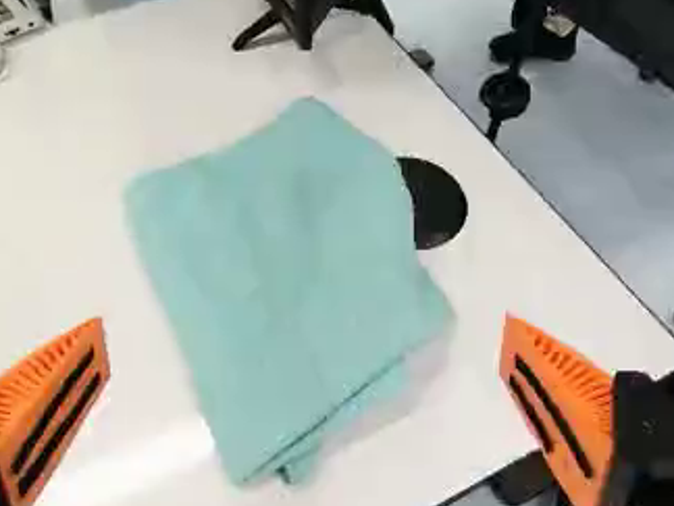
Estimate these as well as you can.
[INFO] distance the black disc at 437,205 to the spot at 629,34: 22.8 centimetres
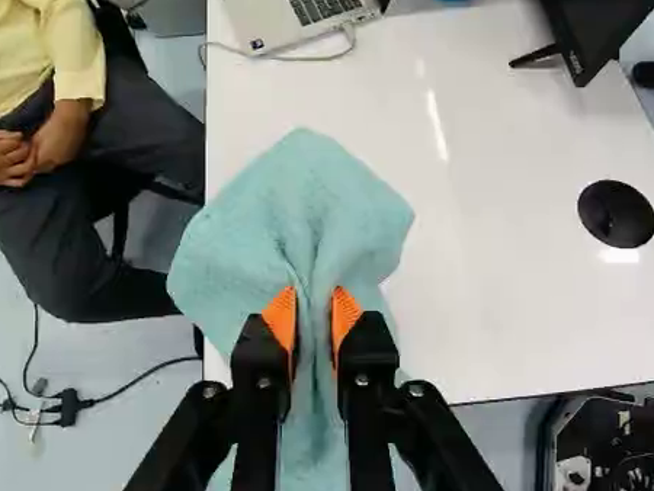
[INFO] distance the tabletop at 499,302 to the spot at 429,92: 30.3 centimetres
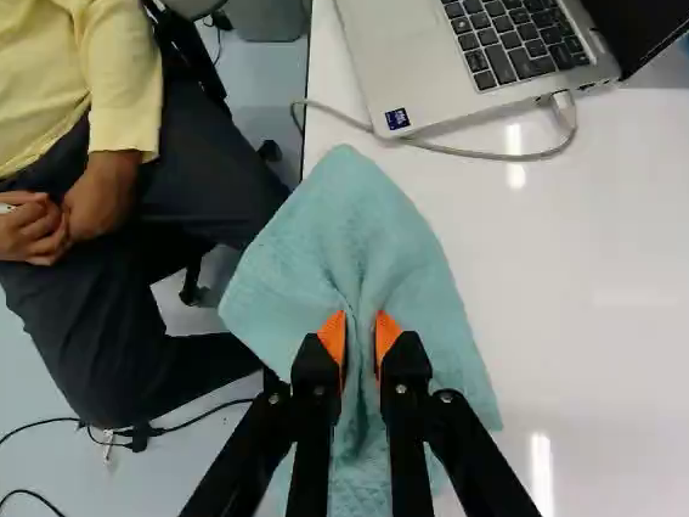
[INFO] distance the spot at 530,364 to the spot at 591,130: 20.8 centimetres
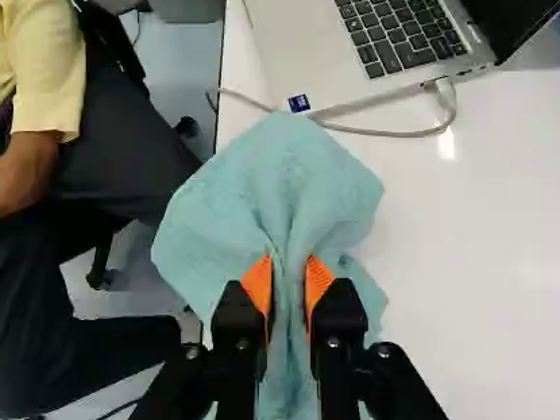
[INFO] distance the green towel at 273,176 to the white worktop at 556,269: 24.7 centimetres
